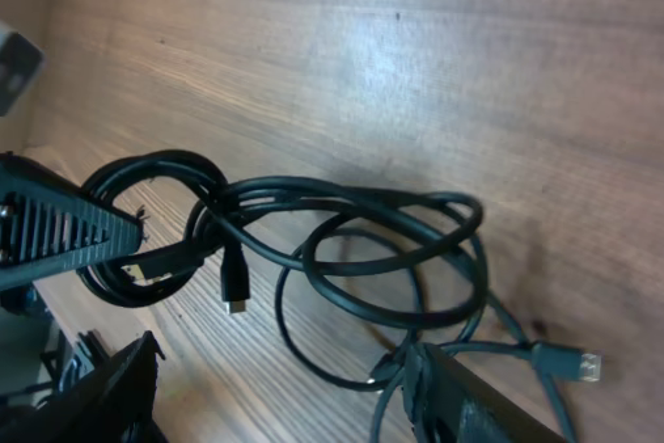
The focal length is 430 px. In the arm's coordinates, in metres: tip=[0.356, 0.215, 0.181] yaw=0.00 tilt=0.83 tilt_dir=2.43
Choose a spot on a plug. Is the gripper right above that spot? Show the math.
Plug: at (571, 365)
Where the gripper would land: (500, 287)
Offset right in the picture: about 0.035 m
Offset up in the picture: about -0.033 m
Picture right, in the arm's axes = (cos(yaw), sin(yaw)) = (cos(0.00), sin(0.00)) = (1.000, 0.000)
Picture up, in the arm's axes = (-sin(yaw), cos(yaw)) = (0.000, 1.000)
Move = offset right * picture right + offset up * picture up = 0.035 * (1.000, 0.000) + (-0.033) * (0.000, 1.000) = (0.035, -0.033) m
Goal = tip + move = (0.356, 0.215) + (0.035, -0.033) = (0.391, 0.182) m
Length of the move = sqrt(0.035^2 + (-0.033)^2) = 0.048 m
Lined up (within 0.02 m)? 0.048 >= 0.02, so no
